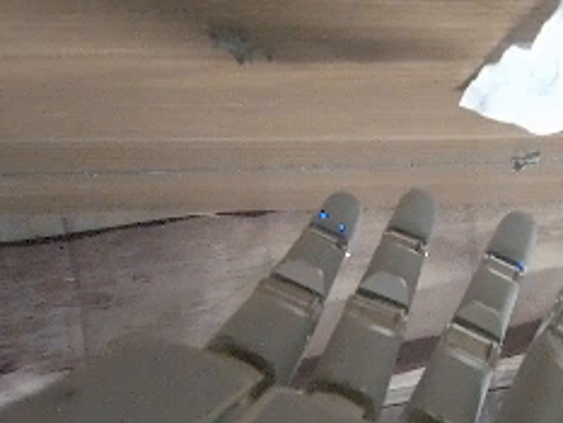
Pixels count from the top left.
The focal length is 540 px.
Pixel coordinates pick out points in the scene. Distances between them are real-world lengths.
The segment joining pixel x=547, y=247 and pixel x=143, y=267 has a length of 19.0 in.
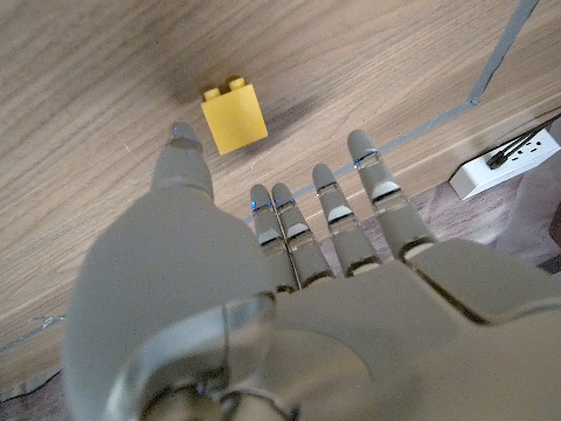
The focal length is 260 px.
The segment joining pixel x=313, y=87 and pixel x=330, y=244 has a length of 16.1 in.
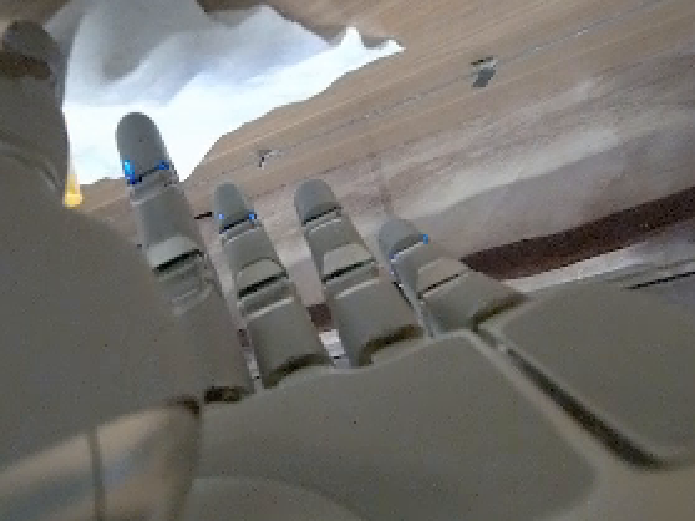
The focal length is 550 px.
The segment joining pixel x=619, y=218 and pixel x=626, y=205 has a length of 0.5 in.
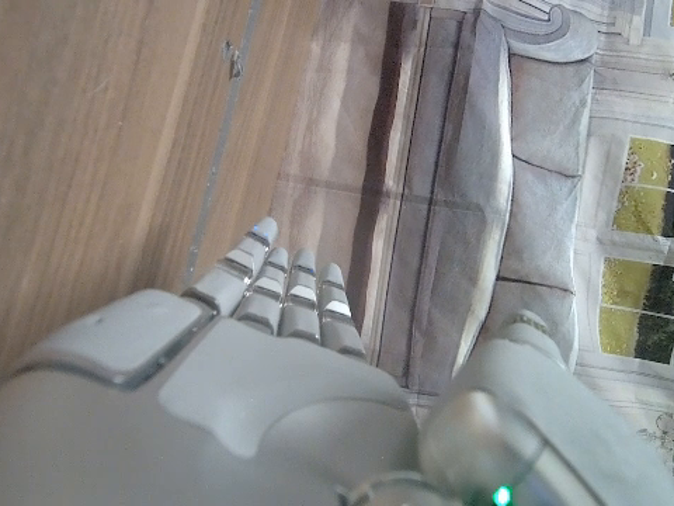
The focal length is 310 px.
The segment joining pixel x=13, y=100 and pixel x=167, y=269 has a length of 5.4 in.
